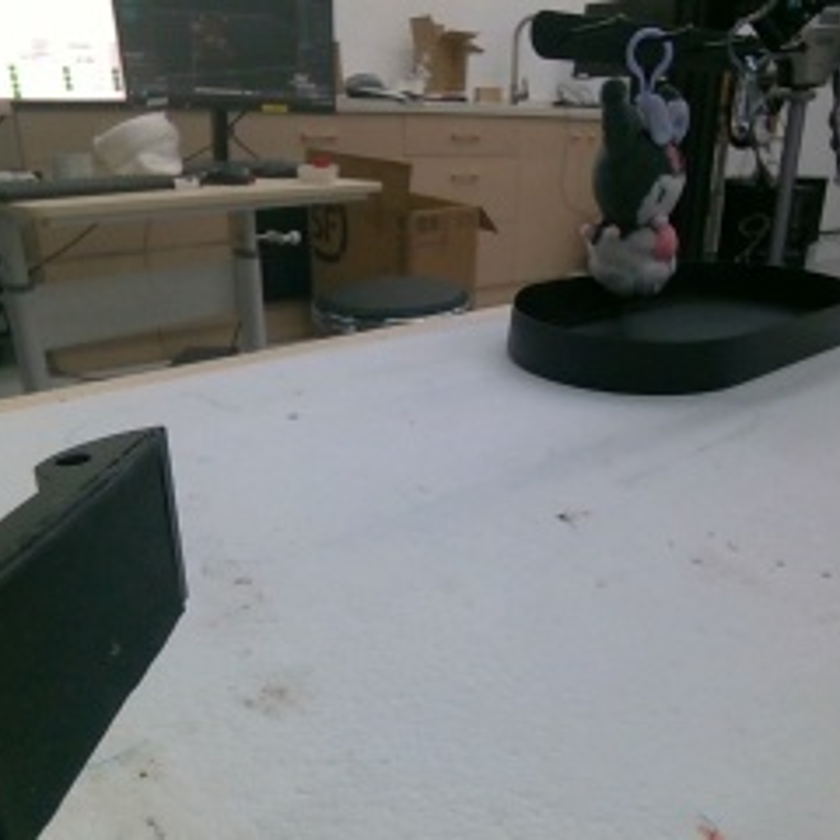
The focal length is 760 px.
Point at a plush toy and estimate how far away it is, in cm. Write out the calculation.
Pixel: (638, 166)
Edge pixels: (624, 295), (646, 83)
Size in the image = √((646 - 624)² + (295 - 83)²) = 213 px
Physical size ≈ 14.4 cm
Distance = focal length × physical size / size in the image = 760 × 14.4 / 213 = 51.4 cm
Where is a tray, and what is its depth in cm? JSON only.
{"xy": [719, 351], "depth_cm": 40.9}
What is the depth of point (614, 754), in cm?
17.7
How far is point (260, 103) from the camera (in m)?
1.864
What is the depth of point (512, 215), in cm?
304.1
